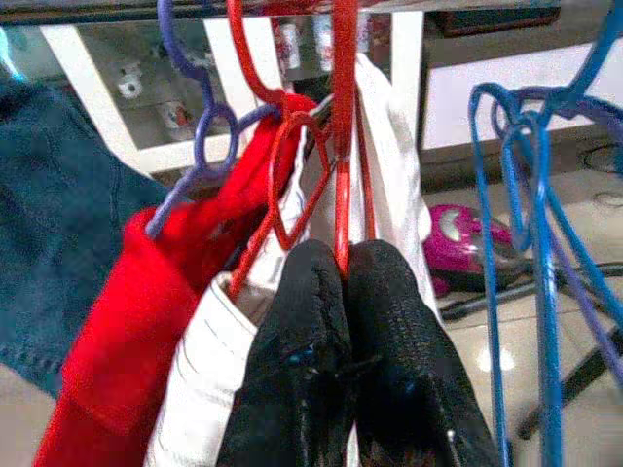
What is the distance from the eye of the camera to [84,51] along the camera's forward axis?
2.554ft

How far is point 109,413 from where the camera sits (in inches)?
7.00

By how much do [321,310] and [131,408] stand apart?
0.16 meters

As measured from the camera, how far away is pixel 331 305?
0.219 feet

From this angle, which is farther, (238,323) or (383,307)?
(238,323)

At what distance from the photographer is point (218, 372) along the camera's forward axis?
0.483 ft

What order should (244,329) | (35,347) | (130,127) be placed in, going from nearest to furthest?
(244,329)
(35,347)
(130,127)

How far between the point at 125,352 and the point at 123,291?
0.03 metres

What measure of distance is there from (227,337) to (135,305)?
0.06 m

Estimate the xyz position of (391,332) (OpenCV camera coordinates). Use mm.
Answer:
(13, 17, 65)

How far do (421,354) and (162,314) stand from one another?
15.1 centimetres

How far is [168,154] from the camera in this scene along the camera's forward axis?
934 mm

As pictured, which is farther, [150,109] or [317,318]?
[150,109]

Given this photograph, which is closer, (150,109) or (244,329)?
(244,329)

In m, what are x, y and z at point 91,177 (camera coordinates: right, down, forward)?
(-0.236, -0.055, 0.429)

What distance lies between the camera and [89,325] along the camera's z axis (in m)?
0.18

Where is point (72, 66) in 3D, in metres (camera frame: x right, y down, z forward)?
(-0.474, -0.323, 0.791)

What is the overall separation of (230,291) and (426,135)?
2.859 feet

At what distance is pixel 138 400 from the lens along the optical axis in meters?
0.18

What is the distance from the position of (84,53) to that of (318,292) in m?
0.91

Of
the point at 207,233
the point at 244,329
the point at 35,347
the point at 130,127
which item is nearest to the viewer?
the point at 244,329

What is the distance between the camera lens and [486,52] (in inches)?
32.60

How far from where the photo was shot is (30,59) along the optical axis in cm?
89.5
